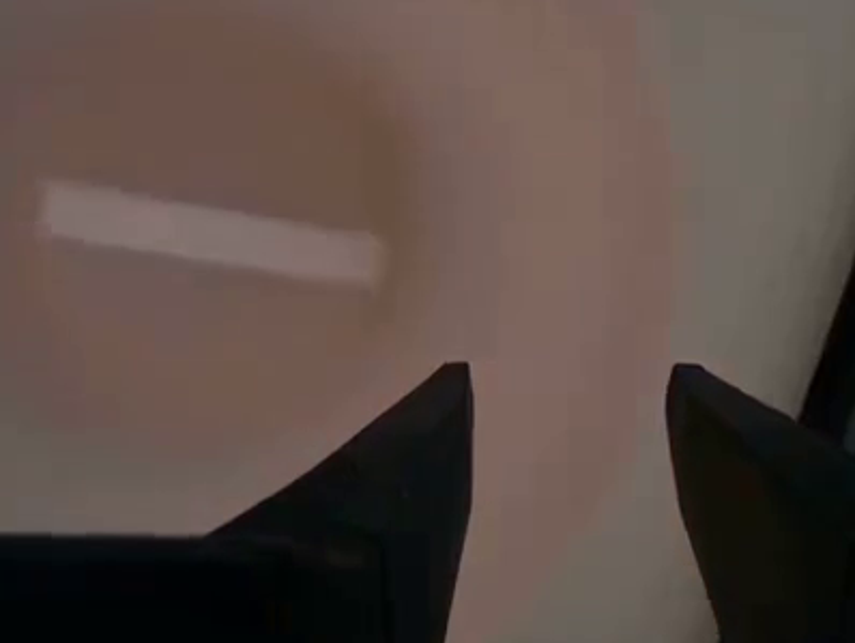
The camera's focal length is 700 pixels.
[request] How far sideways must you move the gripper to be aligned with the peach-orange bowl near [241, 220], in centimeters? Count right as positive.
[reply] -7.1
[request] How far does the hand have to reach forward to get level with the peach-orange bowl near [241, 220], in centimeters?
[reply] 6.0
